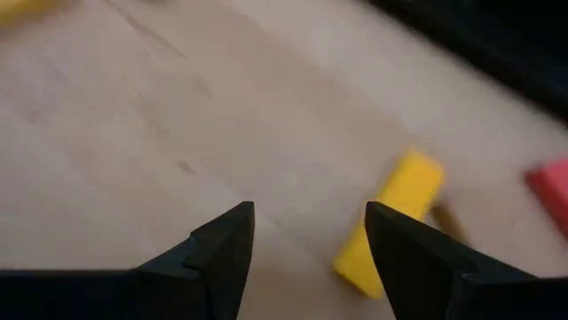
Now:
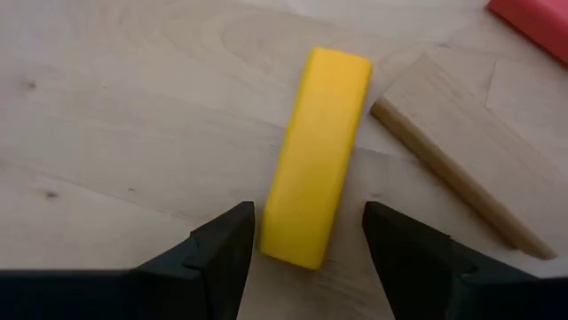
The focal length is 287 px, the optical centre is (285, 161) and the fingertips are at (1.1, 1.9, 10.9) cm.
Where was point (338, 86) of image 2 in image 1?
[423, 184]
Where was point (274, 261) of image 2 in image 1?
[338, 282]
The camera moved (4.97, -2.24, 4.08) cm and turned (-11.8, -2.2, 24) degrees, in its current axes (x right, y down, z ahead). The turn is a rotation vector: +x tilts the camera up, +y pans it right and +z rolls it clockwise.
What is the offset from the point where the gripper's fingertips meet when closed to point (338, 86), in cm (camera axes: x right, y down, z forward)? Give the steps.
Match in image 1: (423, 184)
Lens distortion: small
With the camera's turn undone = (423, 184) rotated by (11.8, 2.2, -24) degrees = (425, 63)
Parallax in x = 425 - 338 = 87 px
Pixels from centre = 425 - 285 = 140 px
Depth = (focal length * move right - pixels from centre * move ahead) / parallax = (287 * 4.97 - 140 * 4.08) / 87 = (1426.39 - 571.2) / 87 = 855.19 / 87 = 9.8 cm
Right of the camera = (x - centre x) * depth / focal length = (338 - 285) * 9.8 / 287 = 1.8 cm
Down from the camera = (y - centre y) * depth / focal length = (86 - 161) * 9.8 / 287 = -2.6 cm
From the fingertips = (right, down, depth) - fingertips = (1.8, -2.6, 9.8) - (1.1, 1.9, 10.9) = (0.7, -4.5, -1.1) cm
Between the fingers? no
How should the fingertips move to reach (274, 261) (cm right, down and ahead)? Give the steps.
Match in image 1: (338, 282)
Lens distortion: small
With the camera's turn undone = (338, 282) rotated by (11.8, 2.2, -24) degrees = (377, 187)
Parallax in x = 377 - 274 = 103 px
Pixels from centre = 377 - 285 = 92 px
Depth = (focal length * move right - pixels from centre * move ahead) / parallax = (287 * 4.97 - 92 * 4.08) / 103 = (1426.39 - 375.36) / 103 = 1051.03 / 103 = 10.2 cm
Right of the camera = (x - centre x) * depth / focal length = (274 - 285) * 10.2 / 287 = -0.4 cm
Down from the camera = (y - centre y) * depth / focal length = (261 - 161) * 10.2 / 287 = 3.6 cm
From the fingertips = (right, down, depth) - fingertips = (-0.4, 3.6, 10.2) - (1.1, 1.9, 10.9) = (-1.5, 1.7, -0.7) cm
Between the fingers? maybe
